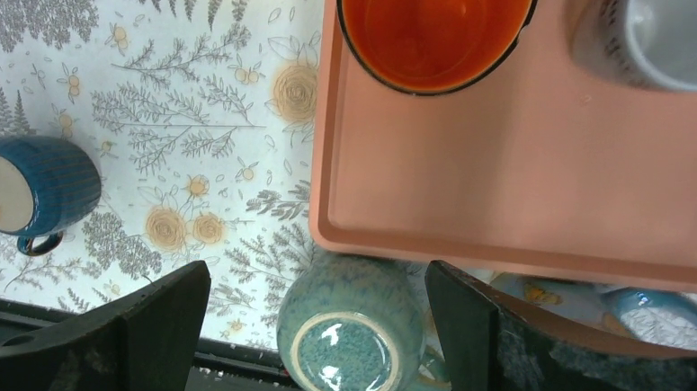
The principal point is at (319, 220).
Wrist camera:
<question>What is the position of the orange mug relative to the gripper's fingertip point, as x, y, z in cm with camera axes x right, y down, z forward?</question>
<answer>[7.2, -13.2, 10.3]</answer>
